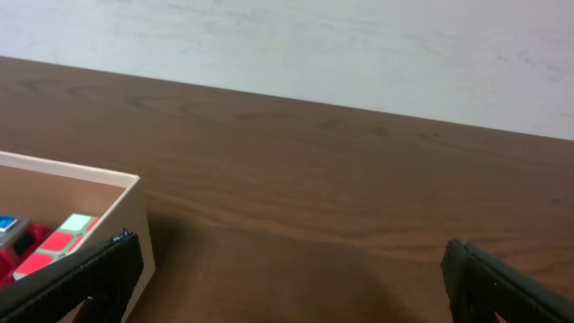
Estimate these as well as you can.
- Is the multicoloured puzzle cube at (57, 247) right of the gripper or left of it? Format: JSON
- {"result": "left"}
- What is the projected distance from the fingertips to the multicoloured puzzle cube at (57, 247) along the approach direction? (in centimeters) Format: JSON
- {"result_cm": 9}
